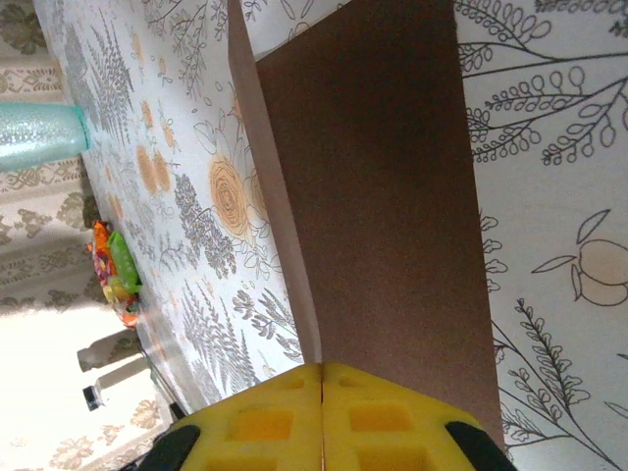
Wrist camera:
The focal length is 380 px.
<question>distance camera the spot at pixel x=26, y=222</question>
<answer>609 mm.</answer>
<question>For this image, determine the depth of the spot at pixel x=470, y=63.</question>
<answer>80 mm.</answer>
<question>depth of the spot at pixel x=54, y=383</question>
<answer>659 mm.</answer>
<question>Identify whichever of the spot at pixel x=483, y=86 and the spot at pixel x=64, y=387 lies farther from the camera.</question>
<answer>The spot at pixel x=64, y=387.</answer>
